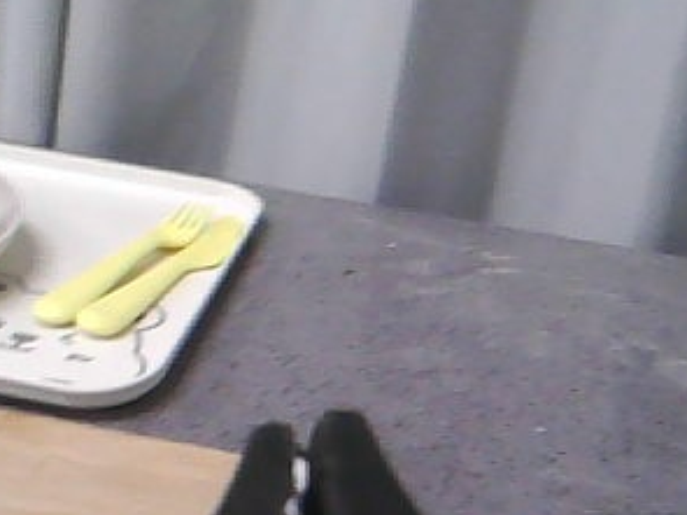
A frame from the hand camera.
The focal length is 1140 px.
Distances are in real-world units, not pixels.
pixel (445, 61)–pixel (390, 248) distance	13.7 centimeters
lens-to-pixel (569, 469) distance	48.1 centimeters
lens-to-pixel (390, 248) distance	67.8 centimeters
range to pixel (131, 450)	41.6 centimeters
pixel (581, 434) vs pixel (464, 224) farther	pixel (464, 224)
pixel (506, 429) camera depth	50.2 centimeters
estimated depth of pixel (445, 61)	73.1 centimeters
